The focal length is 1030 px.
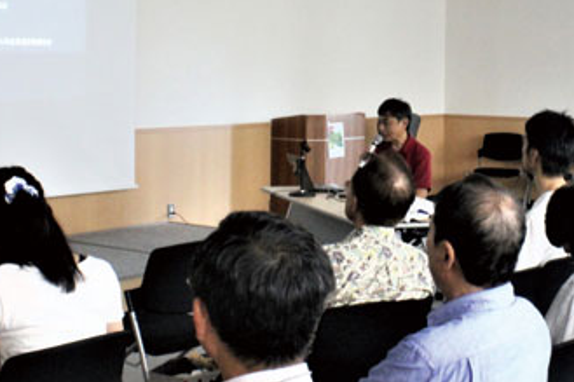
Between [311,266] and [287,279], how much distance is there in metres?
0.06

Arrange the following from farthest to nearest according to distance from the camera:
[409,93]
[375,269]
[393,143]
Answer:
[409,93], [393,143], [375,269]

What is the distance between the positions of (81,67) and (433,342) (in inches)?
235

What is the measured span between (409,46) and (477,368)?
30.4 feet

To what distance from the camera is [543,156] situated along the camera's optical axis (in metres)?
4.60

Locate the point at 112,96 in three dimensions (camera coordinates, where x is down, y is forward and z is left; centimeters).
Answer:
(-74, 816, 134)

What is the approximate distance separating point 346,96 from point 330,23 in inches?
30.9

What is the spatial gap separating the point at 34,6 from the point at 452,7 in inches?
230

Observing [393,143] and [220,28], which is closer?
[393,143]

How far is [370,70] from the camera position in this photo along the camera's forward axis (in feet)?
35.5

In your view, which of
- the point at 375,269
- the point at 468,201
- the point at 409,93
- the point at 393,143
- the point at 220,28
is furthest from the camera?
the point at 409,93

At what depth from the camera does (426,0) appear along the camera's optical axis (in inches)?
458

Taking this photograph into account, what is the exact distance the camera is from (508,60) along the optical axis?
11.5 metres

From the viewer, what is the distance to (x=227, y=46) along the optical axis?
360 inches

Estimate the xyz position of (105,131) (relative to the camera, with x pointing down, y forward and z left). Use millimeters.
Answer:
(-468, 8146, 1390)

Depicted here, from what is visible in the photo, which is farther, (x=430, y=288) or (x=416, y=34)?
(x=416, y=34)

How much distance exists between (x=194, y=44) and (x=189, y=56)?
0.12 m

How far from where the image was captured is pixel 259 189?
31.3 ft

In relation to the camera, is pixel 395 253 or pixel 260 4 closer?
pixel 395 253

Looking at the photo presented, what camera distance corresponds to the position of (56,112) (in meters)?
7.80

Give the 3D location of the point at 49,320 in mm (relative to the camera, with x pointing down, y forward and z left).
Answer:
(359, 3031, 661)

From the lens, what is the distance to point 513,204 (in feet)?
8.87

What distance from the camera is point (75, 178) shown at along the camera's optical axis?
7976mm
